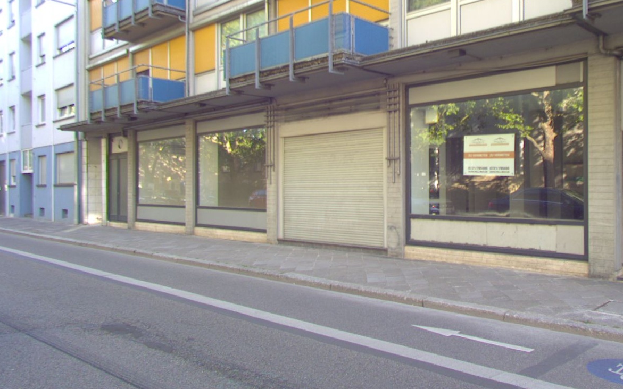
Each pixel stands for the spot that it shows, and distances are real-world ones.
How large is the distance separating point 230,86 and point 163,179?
8.76 metres

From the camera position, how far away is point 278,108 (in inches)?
520

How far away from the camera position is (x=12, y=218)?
99.1ft

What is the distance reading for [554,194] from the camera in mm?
15484

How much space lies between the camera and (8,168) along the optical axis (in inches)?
1214

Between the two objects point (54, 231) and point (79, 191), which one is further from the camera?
point (79, 191)

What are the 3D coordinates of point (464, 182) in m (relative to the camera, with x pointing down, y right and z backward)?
(-0.43, 5.64, -18.94)

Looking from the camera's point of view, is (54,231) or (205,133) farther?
(54,231)

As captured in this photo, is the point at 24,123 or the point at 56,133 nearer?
the point at 56,133

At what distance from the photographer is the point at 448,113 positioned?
36.6ft

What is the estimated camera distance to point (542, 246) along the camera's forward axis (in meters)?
8.21

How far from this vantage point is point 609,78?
7261 mm

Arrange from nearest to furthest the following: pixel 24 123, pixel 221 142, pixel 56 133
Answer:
pixel 221 142
pixel 56 133
pixel 24 123

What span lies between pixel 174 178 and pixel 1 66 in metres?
18.3

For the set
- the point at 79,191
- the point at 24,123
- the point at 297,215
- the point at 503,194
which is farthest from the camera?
the point at 24,123

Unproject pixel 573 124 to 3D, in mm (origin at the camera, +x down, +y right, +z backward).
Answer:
(-2107, 8155, -15628)

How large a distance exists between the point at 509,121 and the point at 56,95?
20247 mm

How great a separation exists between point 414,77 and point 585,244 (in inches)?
171

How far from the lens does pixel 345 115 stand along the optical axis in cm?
1147

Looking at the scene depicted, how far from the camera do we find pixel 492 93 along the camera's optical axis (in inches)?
348

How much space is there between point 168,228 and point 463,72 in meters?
11.4

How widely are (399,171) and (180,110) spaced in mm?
7823

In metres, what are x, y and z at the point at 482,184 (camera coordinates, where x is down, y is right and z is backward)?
(-0.37, 6.57, -19.70)
